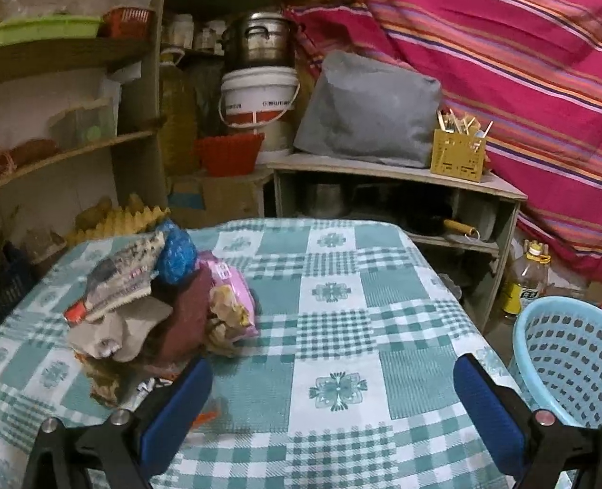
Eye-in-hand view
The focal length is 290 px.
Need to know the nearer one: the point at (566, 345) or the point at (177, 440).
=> the point at (177, 440)
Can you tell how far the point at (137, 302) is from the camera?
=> 23.6 cm
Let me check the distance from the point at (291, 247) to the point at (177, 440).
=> 41.3 cm
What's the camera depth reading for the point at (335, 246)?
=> 47.6 cm
